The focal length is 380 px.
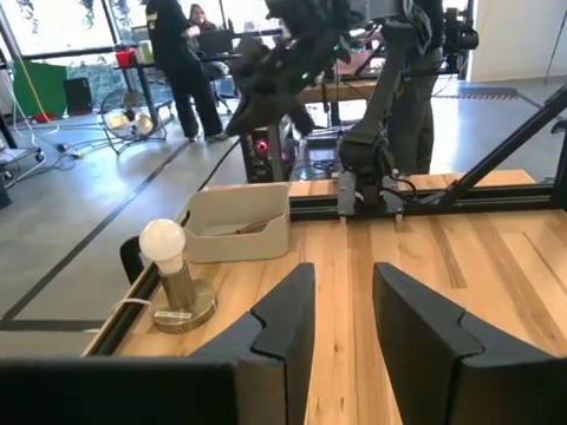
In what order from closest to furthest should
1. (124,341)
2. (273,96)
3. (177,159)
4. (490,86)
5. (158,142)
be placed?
(273,96)
(124,341)
(177,159)
(158,142)
(490,86)

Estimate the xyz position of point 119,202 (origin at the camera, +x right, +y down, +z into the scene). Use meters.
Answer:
(-1.288, -0.079, 3.116)

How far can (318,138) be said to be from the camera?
306.0 centimetres

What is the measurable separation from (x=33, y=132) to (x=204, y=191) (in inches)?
201.53

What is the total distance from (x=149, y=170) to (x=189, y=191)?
75.9cm

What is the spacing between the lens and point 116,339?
1.768ft

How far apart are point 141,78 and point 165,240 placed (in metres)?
4.084

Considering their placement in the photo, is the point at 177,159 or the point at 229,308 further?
the point at 177,159

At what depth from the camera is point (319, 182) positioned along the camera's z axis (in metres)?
0.896

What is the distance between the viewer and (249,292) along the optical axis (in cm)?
59.8

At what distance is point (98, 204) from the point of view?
312.5cm

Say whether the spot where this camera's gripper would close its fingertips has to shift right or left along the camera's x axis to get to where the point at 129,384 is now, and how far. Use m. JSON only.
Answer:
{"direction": "left", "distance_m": 0.032}

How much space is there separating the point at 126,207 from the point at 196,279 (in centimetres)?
258.9

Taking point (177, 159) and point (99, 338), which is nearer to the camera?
point (99, 338)

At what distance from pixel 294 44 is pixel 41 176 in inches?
161.78

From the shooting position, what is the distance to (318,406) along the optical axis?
1.356ft

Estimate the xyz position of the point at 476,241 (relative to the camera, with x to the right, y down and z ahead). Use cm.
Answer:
(32.9, 4.9, 62.7)

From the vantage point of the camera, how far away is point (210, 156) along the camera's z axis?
3.758 metres

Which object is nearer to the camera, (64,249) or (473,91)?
(64,249)

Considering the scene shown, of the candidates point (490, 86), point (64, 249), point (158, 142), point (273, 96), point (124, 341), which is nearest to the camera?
point (273, 96)

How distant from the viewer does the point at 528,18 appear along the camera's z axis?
4.285m

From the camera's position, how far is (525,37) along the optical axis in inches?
173.19

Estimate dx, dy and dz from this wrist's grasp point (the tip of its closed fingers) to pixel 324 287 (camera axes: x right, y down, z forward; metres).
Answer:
(0.045, 0.095, 0.476)

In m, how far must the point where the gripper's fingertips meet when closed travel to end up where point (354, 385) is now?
0.372

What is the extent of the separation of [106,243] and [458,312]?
2.756 metres

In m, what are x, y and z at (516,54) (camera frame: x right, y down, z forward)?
(2.880, -1.951, 4.513)

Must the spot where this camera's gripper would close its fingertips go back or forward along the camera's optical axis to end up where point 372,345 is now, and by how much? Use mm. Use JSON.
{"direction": "forward", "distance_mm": 365}
